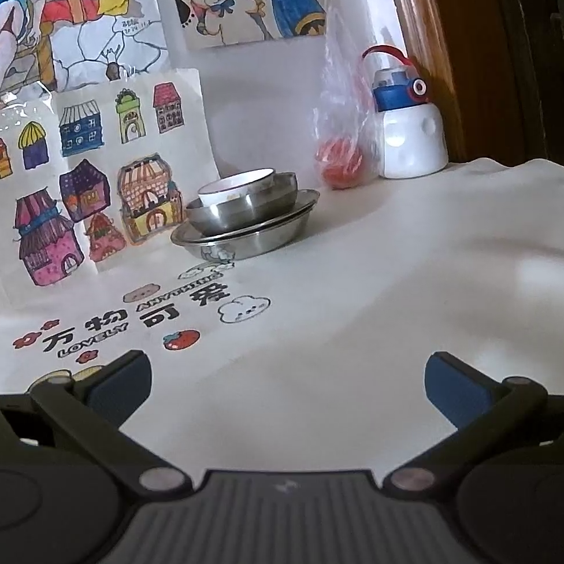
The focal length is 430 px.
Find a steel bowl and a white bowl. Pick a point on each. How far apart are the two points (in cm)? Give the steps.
Steel bowl: at (255, 242), depth ~ 41.8 cm
White bowl: at (246, 187), depth ~ 42.4 cm
Difference in the image plane ~ 5.6 cm
Depth difference = 42.4 - 41.8 = 0.6 cm
Distance = sqrt(difference in the image plane**2 + depth difference**2) = sqrt(5.6**2 + 0.6**2) = 5.6 cm
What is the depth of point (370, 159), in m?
0.586
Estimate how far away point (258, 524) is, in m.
0.047
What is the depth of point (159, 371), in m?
0.263
